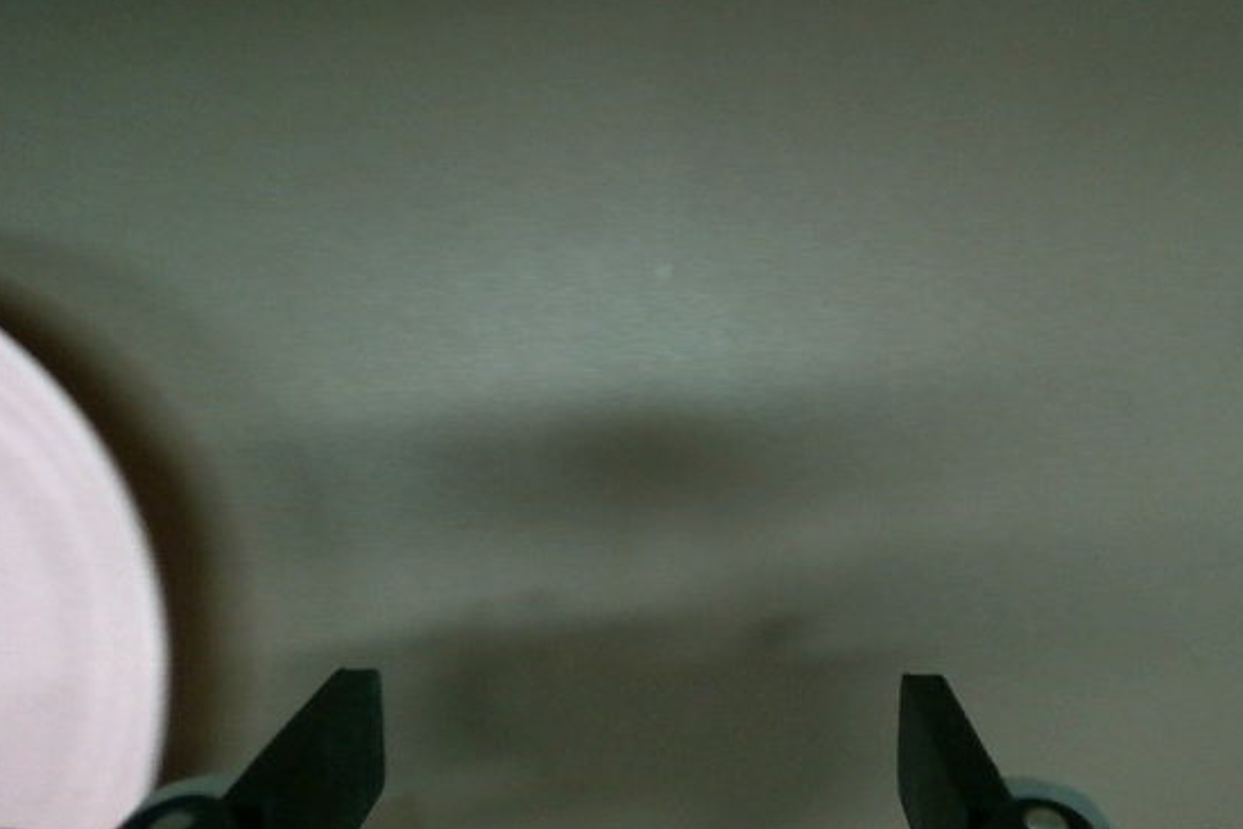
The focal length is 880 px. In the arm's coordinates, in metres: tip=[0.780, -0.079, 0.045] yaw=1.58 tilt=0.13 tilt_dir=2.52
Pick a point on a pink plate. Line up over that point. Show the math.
Pink plate: at (66, 610)
Spot straight below the gripper: (643, 613)
Offset right in the picture: about -0.132 m
Offset up in the picture: about 0.008 m
Picture right, in the arm's axes = (cos(yaw), sin(yaw)) = (cos(1.58), sin(1.58)) = (-0.009, 1.000)
Picture up, in the arm's axes = (-sin(yaw), cos(yaw)) = (-1.000, -0.009)
Move = offset right * picture right + offset up * picture up = -0.132 * (-0.009, 1.000) + 0.008 * (-1.000, -0.009) = (-0.007, -0.132) m
New position = tip + move = (0.780, -0.079) + (-0.007, -0.132) = (0.773, -0.211) m
Distance to move = sqrt((-0.007)^2 + (-0.132)^2) = 0.132 m
Lined up already (within 0.02 m)? 0.132 >= 0.02, so no
